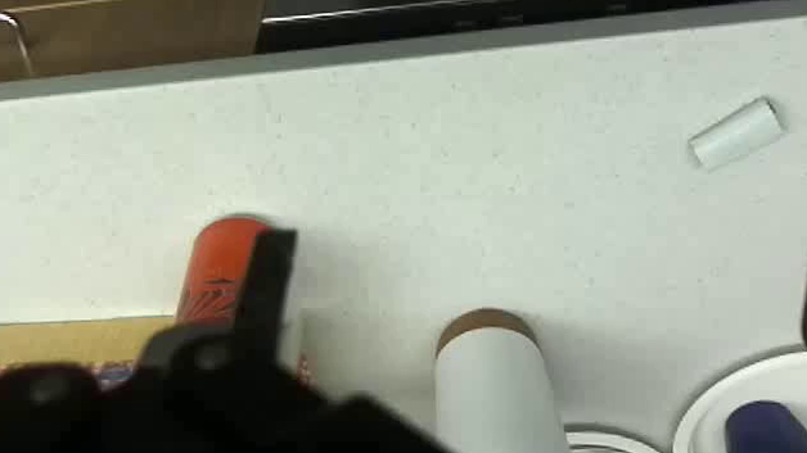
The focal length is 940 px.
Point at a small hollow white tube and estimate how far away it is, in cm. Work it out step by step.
Position in the image: (735, 134)
Endpoints: (693, 160), (778, 112)
Size in pixels = sqrt((778 - 693)^2 + (160 - 112)^2) = 98 px
True size ≈ 5.8 cm
Distance = focal length * true size / size in pixels = 940 * 5.8 / 98 = 55.6 cm
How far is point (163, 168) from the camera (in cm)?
62.4
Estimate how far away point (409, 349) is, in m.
0.705
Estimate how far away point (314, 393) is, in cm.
10.8
